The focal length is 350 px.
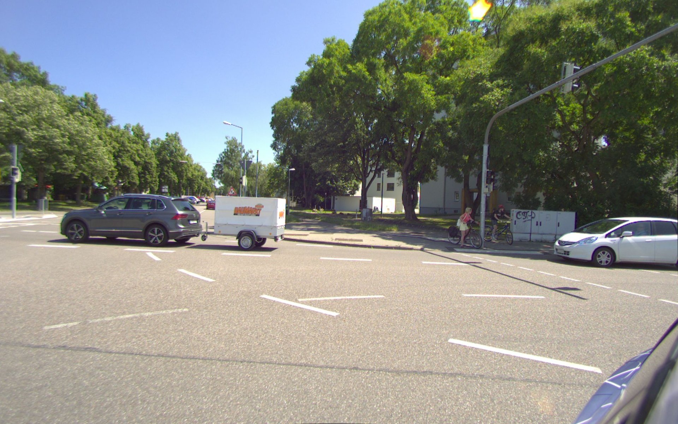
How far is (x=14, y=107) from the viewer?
1239 inches

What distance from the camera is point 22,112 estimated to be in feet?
106

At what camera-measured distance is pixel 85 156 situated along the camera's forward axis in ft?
115

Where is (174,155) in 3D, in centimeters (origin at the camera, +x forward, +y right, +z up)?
(7189, -3277, 1039)

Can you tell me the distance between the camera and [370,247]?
45.3ft

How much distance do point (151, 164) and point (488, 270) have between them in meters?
67.4

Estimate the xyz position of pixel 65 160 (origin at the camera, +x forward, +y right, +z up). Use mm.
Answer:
(33561, -25748, 4389)

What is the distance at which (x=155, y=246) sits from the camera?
1120 centimetres

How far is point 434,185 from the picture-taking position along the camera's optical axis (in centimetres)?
4959

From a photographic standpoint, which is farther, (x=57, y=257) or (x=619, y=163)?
(x=619, y=163)

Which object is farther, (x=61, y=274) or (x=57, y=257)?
(x=57, y=257)

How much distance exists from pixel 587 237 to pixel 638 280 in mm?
2766

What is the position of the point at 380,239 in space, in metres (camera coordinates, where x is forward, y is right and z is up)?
(16.01, 2.08, -1.36)

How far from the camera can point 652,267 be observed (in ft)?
34.1

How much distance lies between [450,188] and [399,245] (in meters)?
37.1

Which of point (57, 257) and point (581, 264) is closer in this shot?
point (57, 257)

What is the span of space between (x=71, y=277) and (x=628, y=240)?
13980mm

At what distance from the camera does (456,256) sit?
37.8ft

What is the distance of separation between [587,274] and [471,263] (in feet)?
8.72

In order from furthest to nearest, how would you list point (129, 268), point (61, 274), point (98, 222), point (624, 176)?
point (624, 176) > point (98, 222) > point (129, 268) > point (61, 274)

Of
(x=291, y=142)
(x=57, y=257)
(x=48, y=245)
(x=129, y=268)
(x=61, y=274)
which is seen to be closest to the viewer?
(x=61, y=274)

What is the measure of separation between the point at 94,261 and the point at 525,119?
16.5 metres

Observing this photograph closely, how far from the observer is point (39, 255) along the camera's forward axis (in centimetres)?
852
